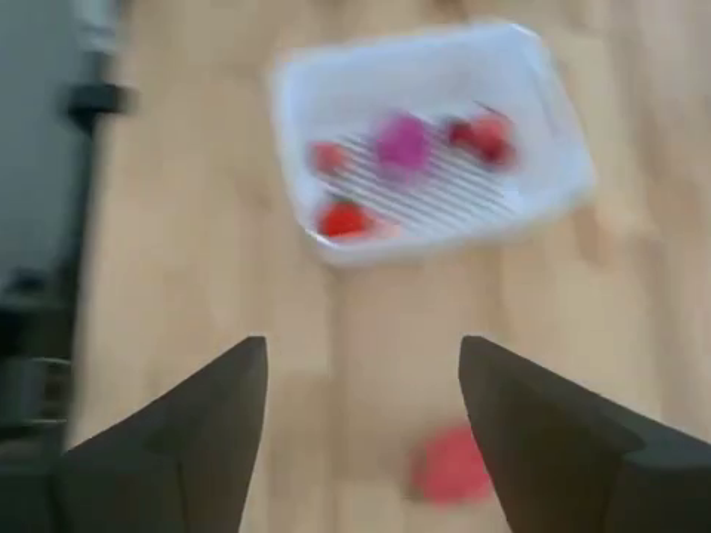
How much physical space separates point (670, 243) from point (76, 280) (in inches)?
19.23

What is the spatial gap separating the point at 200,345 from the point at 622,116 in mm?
415

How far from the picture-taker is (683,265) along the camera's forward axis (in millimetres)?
403

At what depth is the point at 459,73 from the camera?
0.385m

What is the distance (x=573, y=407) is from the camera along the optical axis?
0.073 meters

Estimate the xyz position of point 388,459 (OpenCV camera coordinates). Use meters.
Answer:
(0.024, 0.141, 0.350)

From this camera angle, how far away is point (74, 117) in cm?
41.9

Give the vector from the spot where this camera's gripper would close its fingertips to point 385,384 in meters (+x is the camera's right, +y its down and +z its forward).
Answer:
(0.019, 0.070, 0.256)

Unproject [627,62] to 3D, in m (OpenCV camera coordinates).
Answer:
(0.251, -0.188, 0.458)

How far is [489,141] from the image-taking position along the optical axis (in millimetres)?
407

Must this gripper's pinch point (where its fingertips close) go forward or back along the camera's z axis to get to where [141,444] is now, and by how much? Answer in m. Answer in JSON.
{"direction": "back", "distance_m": 0.052}

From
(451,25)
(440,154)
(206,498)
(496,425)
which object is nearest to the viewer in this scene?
(206,498)

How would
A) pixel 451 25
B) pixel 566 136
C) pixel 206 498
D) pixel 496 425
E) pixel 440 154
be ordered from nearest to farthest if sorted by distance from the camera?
pixel 206 498
pixel 496 425
pixel 566 136
pixel 440 154
pixel 451 25

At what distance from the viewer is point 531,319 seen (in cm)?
38.5

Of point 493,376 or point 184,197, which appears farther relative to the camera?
point 184,197

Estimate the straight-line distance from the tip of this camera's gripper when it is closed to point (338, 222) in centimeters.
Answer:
26.8

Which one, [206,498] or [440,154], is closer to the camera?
[206,498]

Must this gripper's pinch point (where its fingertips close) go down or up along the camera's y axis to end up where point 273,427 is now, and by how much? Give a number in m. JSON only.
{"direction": "down", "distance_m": 0.100}

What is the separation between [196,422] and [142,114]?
0.428m

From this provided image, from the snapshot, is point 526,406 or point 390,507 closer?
point 526,406

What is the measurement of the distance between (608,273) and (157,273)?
365 millimetres

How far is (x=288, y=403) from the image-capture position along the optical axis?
1.175ft

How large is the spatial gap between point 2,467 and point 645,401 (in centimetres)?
42.5

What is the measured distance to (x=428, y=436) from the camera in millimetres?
356

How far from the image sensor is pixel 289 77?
368 millimetres

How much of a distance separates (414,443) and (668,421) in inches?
7.51

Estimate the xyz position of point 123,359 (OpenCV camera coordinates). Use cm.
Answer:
(-18.1, 7.2, 36.2)
